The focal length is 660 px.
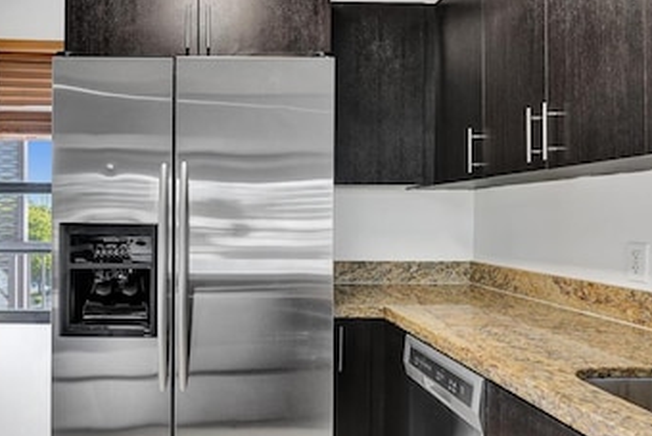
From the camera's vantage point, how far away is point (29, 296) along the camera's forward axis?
3213mm

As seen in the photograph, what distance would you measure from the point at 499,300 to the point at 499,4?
1.16m

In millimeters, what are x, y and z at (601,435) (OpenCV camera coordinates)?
(449, 361, 1195)

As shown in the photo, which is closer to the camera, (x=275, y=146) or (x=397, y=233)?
(x=275, y=146)

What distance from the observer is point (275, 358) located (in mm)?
2308

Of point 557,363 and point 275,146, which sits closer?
point 557,363

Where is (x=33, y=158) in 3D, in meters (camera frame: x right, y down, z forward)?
(-1.50, -0.31, 3.22)

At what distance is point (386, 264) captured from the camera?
3.27 m

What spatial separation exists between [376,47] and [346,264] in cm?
101

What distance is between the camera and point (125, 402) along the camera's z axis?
2.22 m

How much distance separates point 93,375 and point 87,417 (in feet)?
0.48

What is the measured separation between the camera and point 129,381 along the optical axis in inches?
87.2

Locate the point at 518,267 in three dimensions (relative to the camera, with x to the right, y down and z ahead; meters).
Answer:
(0.78, 0.21, 2.92)

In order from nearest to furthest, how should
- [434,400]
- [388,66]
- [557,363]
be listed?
[557,363] < [434,400] < [388,66]

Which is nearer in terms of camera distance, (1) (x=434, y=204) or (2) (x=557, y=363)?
(2) (x=557, y=363)

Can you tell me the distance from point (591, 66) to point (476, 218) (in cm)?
162

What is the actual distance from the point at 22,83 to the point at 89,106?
1146mm

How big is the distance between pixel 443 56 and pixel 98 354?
1789 mm

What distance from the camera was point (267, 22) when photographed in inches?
100

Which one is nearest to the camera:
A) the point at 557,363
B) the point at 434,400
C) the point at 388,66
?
the point at 557,363

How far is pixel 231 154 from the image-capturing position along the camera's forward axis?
2255mm

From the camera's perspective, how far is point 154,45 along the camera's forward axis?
246 cm

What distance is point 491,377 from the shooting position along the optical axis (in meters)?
1.63
